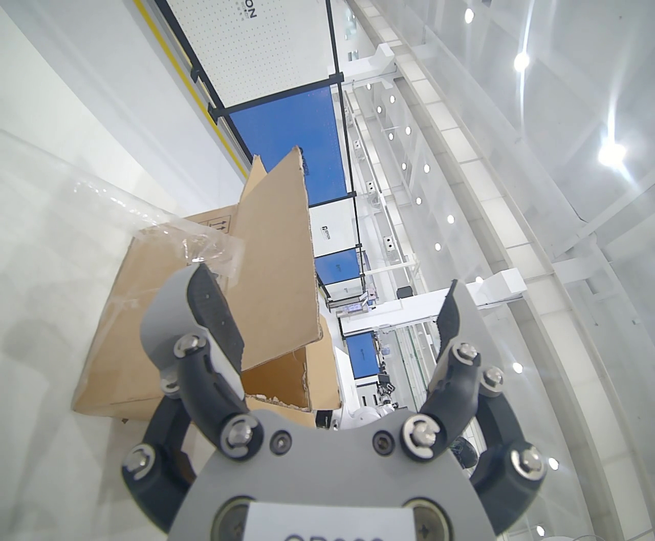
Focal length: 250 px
[request] Is it the spot at column 194, row 28 or the spot at column 102, row 67 that's closer to the camera?
[reply] The spot at column 102, row 67.
[request] i need the depth for the spot at column 150, row 147
Report lengths in inches.
[reply] About 51.0 in.
[request] Distance of the spot at column 124, row 17 from the lens (inches)?
[reply] About 46.7 in.
[request] Tell me the distance from the viewpoint to the spot at column 158, row 203. Report lengths in inches.
[reply] About 16.1 in.
[request] How far is the spot at column 322, row 64 from me, looking through this camera (inches)?
[reply] About 73.9 in.
[request] Please tell me the depth of the spot at column 236, row 253 as seen from the camera. Report lengths in inches.
[reply] About 10.5 in.
[request] Give me the direct distance from the spot at column 236, row 253 to the spot at column 322, row 64. Report lengths in inches.
[reply] About 89.9 in.
